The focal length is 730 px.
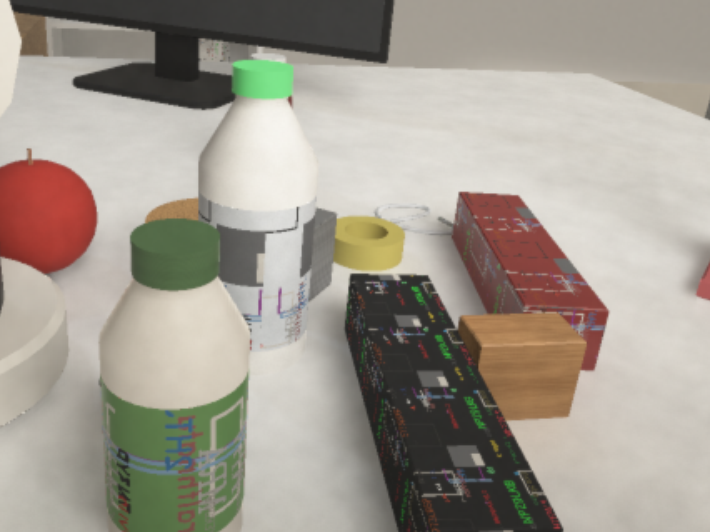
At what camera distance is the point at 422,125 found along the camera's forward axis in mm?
895

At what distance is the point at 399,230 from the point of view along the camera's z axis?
540mm

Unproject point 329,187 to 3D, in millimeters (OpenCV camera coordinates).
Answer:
(-24, -72, 666)

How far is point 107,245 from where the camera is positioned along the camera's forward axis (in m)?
0.514

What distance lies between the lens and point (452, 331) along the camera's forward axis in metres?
0.378

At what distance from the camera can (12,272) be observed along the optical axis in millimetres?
394

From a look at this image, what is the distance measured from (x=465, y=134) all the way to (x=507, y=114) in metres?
0.141

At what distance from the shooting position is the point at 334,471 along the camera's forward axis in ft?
1.094

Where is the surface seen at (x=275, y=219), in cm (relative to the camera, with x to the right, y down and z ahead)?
(-3.9, -2.3, 35.4)

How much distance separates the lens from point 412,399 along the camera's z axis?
322mm

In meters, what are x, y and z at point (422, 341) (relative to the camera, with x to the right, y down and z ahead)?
(0.033, 0.037, 0.366)

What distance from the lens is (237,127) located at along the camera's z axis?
346mm

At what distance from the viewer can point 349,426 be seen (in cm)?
36.3
